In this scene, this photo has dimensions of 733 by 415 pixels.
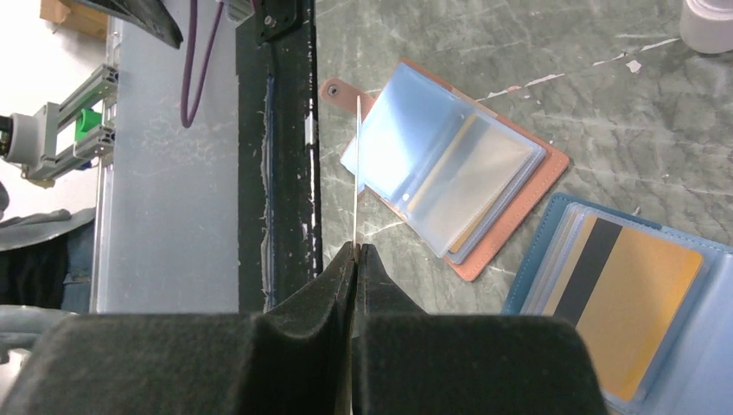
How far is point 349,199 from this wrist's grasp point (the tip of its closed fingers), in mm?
190

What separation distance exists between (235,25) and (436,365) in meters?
0.54

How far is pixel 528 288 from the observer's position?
0.23 m

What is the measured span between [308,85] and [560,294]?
11.75 inches

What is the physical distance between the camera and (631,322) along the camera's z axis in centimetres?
19.6

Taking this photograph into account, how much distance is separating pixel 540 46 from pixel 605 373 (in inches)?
8.05

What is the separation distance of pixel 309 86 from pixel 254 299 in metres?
0.23

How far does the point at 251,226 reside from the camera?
0.41m

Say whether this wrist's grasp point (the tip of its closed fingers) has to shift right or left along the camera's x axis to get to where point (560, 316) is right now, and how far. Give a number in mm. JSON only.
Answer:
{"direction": "right", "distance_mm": 113}

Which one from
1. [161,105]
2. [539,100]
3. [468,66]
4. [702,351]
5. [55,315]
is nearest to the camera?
[702,351]

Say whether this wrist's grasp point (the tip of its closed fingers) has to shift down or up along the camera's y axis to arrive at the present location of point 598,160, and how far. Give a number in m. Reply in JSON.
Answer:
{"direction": "up", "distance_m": 0.046}

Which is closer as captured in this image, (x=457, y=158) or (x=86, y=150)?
(x=457, y=158)

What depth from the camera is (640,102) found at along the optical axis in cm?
21.5

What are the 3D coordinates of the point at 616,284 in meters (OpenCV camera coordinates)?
(0.131, 0.042, 0.200)

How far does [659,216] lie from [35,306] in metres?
1.20

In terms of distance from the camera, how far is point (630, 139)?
0.707ft

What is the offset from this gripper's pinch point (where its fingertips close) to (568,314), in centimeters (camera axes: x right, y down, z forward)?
(11.6, 4.3, 6.2)

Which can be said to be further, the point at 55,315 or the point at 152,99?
the point at 55,315

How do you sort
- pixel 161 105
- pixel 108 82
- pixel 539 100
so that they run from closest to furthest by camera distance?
pixel 539 100
pixel 161 105
pixel 108 82

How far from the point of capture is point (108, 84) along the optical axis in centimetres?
69.1

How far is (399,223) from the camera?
304 mm

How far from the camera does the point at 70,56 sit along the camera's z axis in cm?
217.8

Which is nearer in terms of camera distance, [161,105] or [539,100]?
[539,100]

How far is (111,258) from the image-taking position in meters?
0.63

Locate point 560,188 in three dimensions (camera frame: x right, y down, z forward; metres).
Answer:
(0.118, -0.011, 0.235)

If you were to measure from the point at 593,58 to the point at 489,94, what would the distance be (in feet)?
0.22

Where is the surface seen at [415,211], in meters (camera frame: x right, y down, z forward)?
(0.032, 0.004, 0.283)
